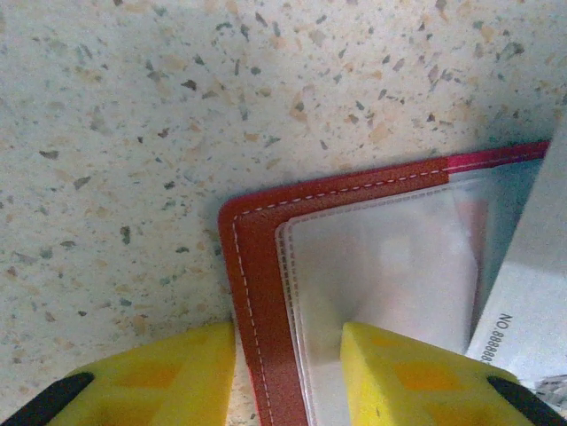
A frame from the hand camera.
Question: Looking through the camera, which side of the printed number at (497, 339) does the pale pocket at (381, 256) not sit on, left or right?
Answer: right

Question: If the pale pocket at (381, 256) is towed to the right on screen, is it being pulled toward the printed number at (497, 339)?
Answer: yes

